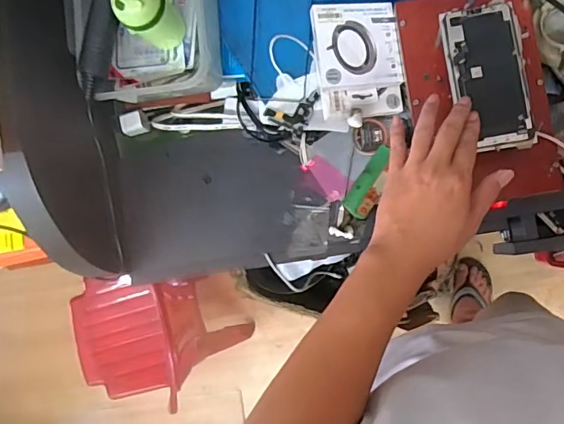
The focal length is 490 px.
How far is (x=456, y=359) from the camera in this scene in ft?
1.29

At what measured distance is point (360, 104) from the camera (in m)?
0.61

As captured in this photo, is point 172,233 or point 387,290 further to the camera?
point 172,233

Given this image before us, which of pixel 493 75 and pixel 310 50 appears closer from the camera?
pixel 493 75

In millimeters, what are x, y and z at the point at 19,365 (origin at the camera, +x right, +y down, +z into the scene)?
(-758, 451, 1539)

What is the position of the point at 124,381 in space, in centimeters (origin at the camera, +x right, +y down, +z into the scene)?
(-36.6, 40.5, 122.0)

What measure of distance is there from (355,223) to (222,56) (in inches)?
10.80

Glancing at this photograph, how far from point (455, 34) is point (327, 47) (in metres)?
0.16

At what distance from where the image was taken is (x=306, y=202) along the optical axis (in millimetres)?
665

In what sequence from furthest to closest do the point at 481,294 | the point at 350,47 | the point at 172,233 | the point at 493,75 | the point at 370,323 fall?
the point at 481,294 → the point at 172,233 → the point at 350,47 → the point at 493,75 → the point at 370,323

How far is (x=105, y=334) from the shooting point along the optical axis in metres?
1.22

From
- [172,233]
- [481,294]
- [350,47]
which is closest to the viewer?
[350,47]

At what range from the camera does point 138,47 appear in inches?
24.91

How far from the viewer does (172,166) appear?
0.70 metres

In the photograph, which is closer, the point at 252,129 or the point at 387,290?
the point at 387,290

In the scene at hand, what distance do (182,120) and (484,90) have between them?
15.81 inches

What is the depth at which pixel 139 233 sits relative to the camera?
0.71 meters

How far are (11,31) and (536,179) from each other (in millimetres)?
607

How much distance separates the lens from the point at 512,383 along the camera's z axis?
329 mm

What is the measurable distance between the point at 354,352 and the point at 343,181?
30.9 cm

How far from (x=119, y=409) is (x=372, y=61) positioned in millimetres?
1336

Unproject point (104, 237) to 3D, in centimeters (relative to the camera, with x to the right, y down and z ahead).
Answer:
(-24.6, 3.6, 72.5)

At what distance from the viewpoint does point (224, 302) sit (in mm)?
1465
